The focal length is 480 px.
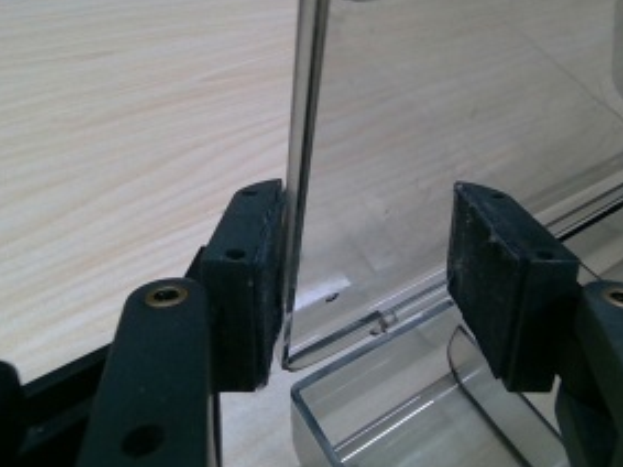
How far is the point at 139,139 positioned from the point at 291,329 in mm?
182

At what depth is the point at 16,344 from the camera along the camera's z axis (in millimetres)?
174

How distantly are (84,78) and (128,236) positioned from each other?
0.442ft

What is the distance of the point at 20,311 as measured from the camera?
0.599 ft

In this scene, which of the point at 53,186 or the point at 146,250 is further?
the point at 53,186

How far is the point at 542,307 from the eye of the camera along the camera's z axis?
7.5 cm

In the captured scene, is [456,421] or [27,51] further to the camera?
[27,51]

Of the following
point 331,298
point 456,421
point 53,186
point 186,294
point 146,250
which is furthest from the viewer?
point 53,186

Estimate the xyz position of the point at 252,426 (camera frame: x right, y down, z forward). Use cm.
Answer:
(-1.9, 6.2, 15.7)

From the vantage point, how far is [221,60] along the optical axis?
0.309 m

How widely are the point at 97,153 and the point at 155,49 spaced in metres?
0.106

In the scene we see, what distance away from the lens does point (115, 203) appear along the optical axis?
0.221m

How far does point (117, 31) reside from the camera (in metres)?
0.327

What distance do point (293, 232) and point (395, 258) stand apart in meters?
0.034

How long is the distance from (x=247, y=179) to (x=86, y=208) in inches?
2.85

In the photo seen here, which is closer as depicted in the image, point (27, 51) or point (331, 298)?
point (331, 298)

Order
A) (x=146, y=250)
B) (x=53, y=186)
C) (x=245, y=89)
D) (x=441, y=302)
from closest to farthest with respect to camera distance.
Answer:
1. (x=441, y=302)
2. (x=146, y=250)
3. (x=53, y=186)
4. (x=245, y=89)

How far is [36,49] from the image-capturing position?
1.008 ft

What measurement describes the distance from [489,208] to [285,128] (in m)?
0.189

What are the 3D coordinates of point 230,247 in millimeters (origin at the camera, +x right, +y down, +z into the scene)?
(-13, 2, 79)

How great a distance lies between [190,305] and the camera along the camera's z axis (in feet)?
0.228

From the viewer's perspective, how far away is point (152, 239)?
0.208 metres

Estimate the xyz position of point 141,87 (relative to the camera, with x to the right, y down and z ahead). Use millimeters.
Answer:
(-99, -86, 284)
